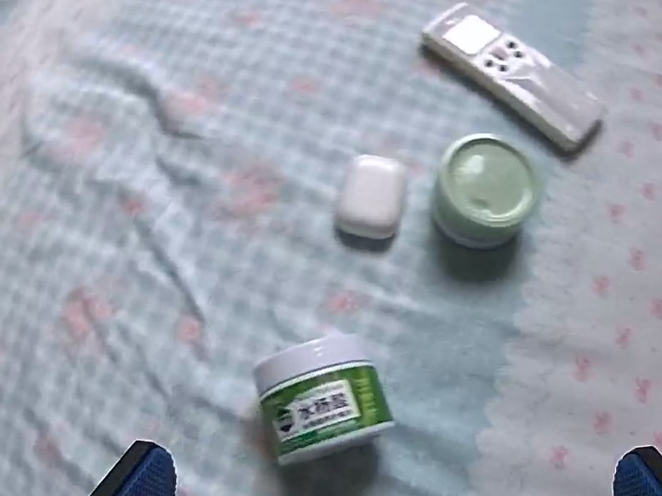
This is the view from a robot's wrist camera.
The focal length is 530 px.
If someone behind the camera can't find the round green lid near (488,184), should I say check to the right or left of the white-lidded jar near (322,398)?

Right.

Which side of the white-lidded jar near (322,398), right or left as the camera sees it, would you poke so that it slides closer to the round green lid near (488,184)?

Left.

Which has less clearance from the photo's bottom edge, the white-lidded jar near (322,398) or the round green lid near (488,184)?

The white-lidded jar.

